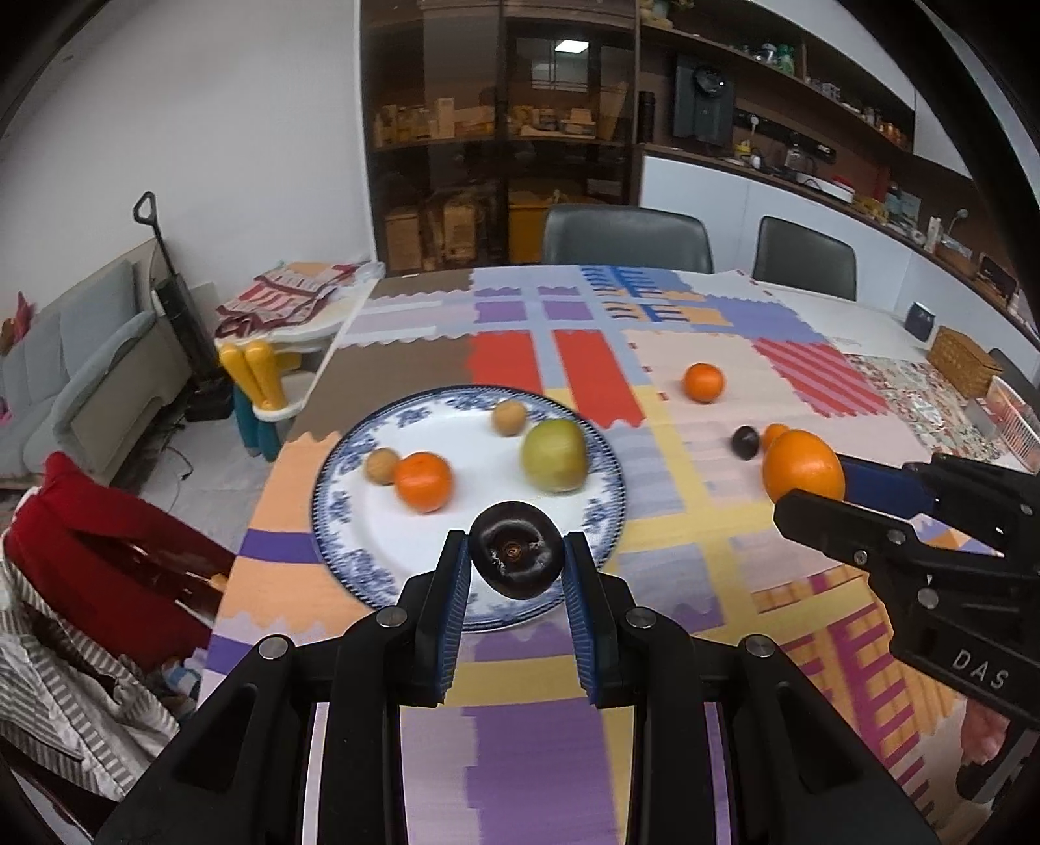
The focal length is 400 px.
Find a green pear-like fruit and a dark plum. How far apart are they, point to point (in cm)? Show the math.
Green pear-like fruit: pixel (555, 455), depth ≈ 24.8 cm
Dark plum: pixel (516, 557), depth ≈ 11.0 cm
Gap across the image ≈ 3.5 cm
Depth gap = 24.8 - 11.0 = 13.8 cm
Distance = √(gap across the image² + depth gap²) = √(3.5² + 13.8²) = 14.2 cm
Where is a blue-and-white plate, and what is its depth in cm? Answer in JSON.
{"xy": [344, 468], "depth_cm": 27.8}
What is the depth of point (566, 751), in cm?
15.3
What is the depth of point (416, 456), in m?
0.253
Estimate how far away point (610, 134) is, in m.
0.951
